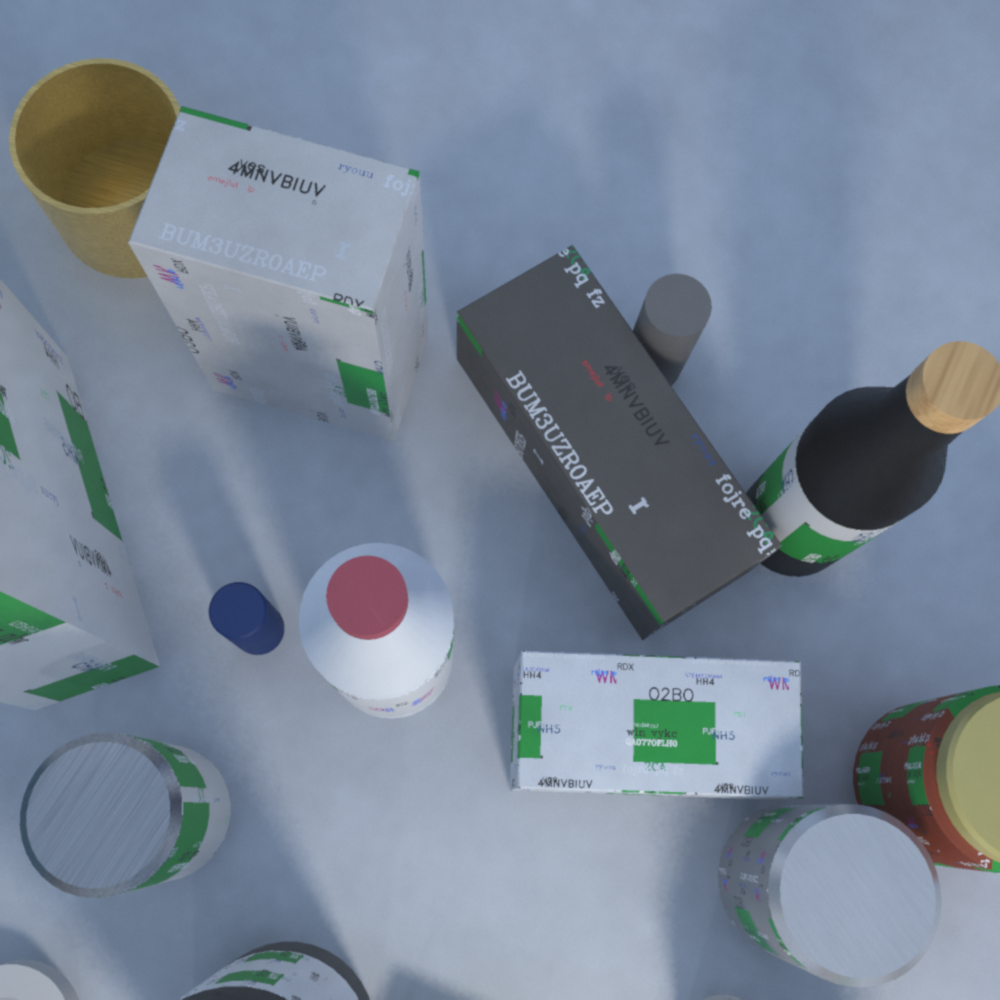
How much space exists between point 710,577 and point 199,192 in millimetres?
289

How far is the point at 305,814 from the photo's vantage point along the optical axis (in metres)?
0.624

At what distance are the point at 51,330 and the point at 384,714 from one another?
28.5 centimetres

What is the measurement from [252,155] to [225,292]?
58 mm

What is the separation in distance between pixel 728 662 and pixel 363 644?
0.185m

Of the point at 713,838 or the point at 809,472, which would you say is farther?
the point at 713,838

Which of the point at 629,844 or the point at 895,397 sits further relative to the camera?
the point at 629,844

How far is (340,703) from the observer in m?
0.637

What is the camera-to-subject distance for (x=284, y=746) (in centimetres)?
63.1

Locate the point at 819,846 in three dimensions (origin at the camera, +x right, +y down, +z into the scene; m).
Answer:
(0.135, 0.147, 0.522)

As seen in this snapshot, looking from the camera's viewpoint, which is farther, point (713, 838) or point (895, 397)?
point (713, 838)

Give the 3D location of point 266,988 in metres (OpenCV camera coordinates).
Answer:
(-0.087, 0.183, 0.461)

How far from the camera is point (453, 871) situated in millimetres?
619

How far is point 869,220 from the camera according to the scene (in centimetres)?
71.5

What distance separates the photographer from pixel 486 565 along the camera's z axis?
658mm

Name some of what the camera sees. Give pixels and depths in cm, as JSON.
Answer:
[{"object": "bottle", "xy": [380, 628], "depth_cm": 45.4}, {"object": "cylinder", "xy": [673, 321], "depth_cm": 60.5}]

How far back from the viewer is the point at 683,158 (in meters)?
0.720

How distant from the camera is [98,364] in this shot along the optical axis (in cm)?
67.7
